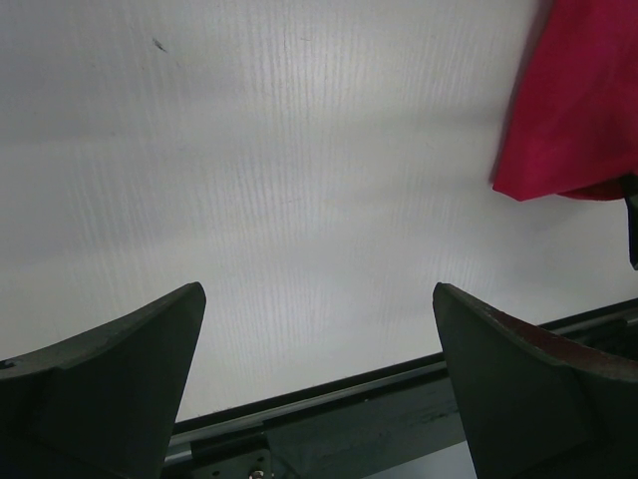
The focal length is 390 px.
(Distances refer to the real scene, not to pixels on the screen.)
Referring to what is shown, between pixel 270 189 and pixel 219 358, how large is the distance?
0.14m

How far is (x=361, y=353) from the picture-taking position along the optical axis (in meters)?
0.34

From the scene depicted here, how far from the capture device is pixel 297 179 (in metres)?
0.24

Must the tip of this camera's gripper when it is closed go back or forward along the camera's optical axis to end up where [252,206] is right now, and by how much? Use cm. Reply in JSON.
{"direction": "forward", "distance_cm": 9.3}

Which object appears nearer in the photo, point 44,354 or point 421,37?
point 44,354

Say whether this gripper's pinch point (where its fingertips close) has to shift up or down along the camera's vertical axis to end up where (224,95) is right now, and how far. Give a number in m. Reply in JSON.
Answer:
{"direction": "up", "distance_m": 0.097}

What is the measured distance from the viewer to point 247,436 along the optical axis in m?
0.34

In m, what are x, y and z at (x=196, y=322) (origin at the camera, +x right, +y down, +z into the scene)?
(-0.045, 0.028, 0.142)

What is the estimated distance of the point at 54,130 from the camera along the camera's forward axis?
7.40 inches

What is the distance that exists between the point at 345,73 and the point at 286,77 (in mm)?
35

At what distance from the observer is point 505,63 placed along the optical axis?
0.838 feet

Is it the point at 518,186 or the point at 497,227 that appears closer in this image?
the point at 518,186

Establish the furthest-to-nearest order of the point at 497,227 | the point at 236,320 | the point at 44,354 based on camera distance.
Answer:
the point at 497,227, the point at 236,320, the point at 44,354

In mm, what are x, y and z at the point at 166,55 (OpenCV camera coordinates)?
(-76, -93, 189)

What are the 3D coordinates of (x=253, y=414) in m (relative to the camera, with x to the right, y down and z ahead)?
(-0.059, 0.144, 0.333)

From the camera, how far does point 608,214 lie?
37.2cm

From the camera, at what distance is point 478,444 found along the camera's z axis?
10.7cm

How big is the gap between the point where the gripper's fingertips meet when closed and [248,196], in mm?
109

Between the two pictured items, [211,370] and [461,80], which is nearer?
[461,80]

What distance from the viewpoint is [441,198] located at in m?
0.29

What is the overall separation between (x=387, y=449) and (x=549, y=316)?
22.9 centimetres

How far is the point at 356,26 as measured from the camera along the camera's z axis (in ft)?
0.70

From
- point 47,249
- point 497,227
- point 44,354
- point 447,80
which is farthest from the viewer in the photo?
point 497,227

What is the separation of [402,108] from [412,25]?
0.05 m

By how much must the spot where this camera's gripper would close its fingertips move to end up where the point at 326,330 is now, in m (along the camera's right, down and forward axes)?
(0.005, 0.051, 0.166)

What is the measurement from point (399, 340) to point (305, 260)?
0.441ft
